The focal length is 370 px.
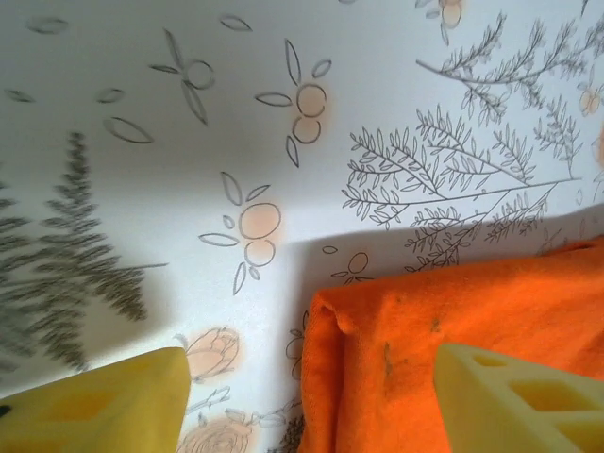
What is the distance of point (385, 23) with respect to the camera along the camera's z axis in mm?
107

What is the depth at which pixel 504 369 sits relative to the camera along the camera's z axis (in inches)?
2.91

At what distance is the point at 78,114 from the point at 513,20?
0.145 m

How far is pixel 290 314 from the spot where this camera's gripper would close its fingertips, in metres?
0.031

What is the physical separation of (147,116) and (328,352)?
0.087m

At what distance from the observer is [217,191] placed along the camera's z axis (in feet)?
0.321

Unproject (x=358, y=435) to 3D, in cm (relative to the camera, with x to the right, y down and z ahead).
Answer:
(1.7, 6.6, 11.6)

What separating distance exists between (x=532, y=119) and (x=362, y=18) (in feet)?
0.324

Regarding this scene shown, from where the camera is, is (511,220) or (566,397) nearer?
(566,397)

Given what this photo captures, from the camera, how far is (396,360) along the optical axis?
0.408ft

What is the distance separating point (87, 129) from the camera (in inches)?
3.12

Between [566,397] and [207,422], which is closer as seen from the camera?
[566,397]

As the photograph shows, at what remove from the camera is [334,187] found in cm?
11.6

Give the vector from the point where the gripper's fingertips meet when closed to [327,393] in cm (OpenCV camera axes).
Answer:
(0.6, 2.1, 2.8)

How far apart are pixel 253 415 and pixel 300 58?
0.387 ft

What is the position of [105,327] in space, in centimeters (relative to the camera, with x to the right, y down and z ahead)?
(-5.2, 2.6, 9.4)

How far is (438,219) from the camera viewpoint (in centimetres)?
14.6

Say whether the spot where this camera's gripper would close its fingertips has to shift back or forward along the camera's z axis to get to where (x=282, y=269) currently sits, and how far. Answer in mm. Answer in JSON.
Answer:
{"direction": "forward", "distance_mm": 23}

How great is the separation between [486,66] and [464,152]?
3.1cm

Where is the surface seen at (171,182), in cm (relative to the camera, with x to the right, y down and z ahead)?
(-3.3, -1.1, 9.1)

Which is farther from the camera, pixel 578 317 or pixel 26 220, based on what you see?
pixel 578 317

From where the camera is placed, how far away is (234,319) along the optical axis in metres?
0.113

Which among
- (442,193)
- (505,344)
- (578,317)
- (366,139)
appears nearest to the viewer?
(366,139)

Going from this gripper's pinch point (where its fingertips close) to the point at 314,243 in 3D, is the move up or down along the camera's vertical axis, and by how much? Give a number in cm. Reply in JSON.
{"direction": "up", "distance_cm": 2.9}

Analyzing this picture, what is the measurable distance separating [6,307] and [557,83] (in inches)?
8.20

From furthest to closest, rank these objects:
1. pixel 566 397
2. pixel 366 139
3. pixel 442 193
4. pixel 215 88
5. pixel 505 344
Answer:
pixel 505 344, pixel 442 193, pixel 366 139, pixel 215 88, pixel 566 397

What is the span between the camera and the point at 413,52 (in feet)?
0.378
